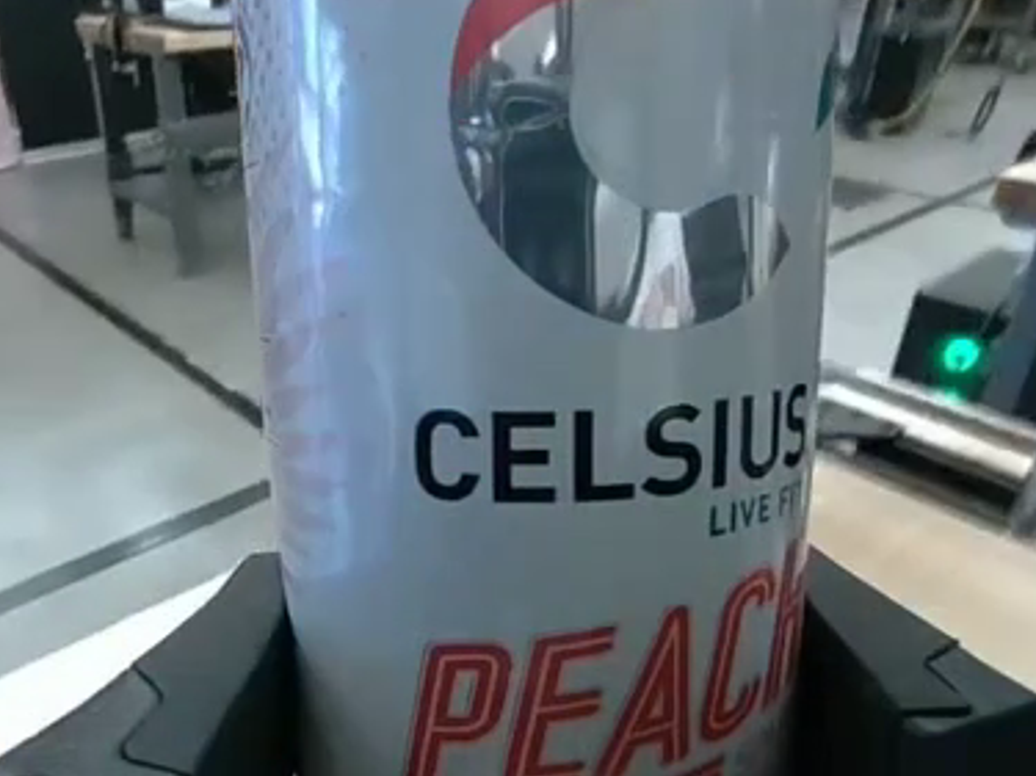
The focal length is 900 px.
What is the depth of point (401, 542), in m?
0.075
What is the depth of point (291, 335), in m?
0.079
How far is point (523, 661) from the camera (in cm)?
7.4
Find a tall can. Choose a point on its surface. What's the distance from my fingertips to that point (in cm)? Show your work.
Where the fingertips would meet: pixel (480, 603), depth ≈ 11.0 cm
Tall can: pixel (542, 106), depth ≈ 6.5 cm
Forward = object depth - fingertip depth = 6.5 - 11.0 = -4.5 cm
Right of the fingertips ≈ 0.0 cm
Down from the fingertips ≈ -4.4 cm
Straight-line distance = sqrt(forward^2 + right^2 + down^2) = sqrt((-4.5)^2 + 0.0^2 + (-4.4)^2) = 6.3 cm
